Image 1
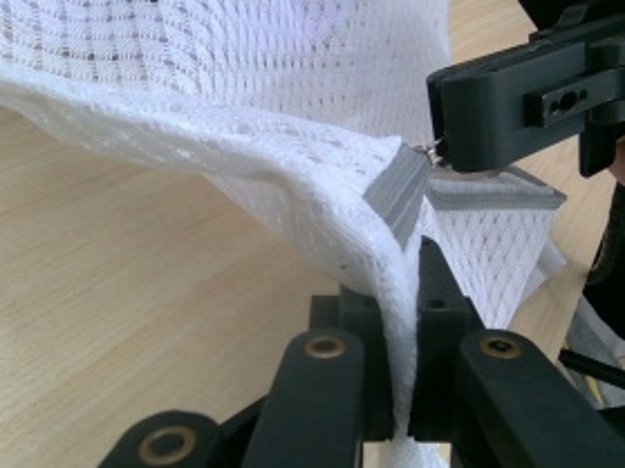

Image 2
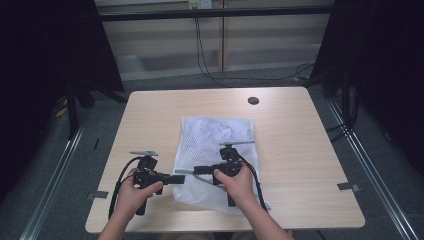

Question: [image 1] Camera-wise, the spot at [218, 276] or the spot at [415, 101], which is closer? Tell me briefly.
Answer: The spot at [218, 276] is closer to the camera.

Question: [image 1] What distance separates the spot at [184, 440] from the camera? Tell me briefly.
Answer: Close to 5.7 cm.

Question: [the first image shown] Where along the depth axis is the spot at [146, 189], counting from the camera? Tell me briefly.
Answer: Close to 16.5 cm.

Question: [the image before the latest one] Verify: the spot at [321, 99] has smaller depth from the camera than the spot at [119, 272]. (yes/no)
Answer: No.

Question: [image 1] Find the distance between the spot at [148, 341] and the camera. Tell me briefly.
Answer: 14.7 cm.

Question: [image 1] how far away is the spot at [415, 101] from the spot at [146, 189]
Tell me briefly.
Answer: Around 15.2 cm.

